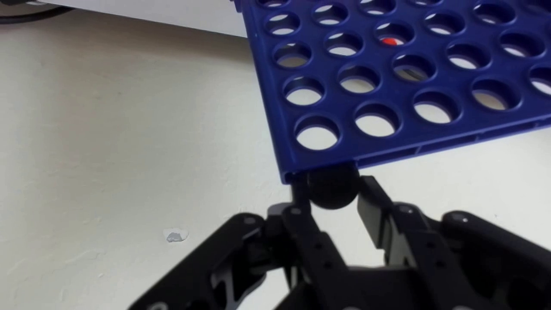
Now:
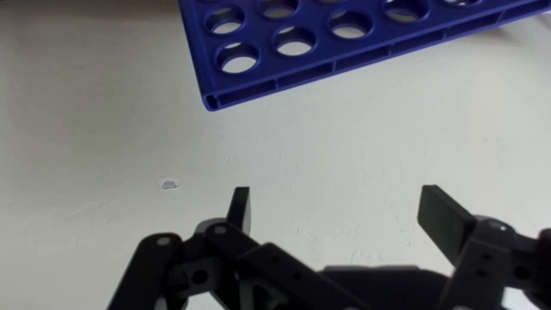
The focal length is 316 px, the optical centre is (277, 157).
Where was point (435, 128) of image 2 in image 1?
[447, 198]
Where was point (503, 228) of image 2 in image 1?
on the gripper
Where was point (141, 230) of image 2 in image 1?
[138, 287]
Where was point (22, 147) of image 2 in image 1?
[24, 179]
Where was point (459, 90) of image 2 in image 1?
[471, 160]
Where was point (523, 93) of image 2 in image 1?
[531, 170]
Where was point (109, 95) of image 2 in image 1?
[125, 131]
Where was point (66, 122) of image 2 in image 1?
[76, 155]
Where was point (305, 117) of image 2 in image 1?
hidden
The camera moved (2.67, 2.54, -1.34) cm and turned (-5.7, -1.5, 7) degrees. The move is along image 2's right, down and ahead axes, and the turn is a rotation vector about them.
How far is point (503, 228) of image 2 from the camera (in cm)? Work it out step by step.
Match in image 1: it moves with the camera, so can't triangulate
Depth ≈ 11.4 cm
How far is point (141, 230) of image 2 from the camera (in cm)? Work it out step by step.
Match in image 1: (138, 287)
Lens distortion: small
Without the rotation = (138, 287) rotated by (5.7, 1.5, -7) degrees = (167, 265)
Disparity in y = 265 - 230 = 35 px
Pixels from centre = 265 - 157 = 108 px
Depth = (focal length × move down - pixels from centre × move ahead) / disparity = (316 × 2.54 - 108 × (-1.34)) / 35 = (802.64 - (-144.72)) / 35 = 947.36 / 35 = 27.1 cm
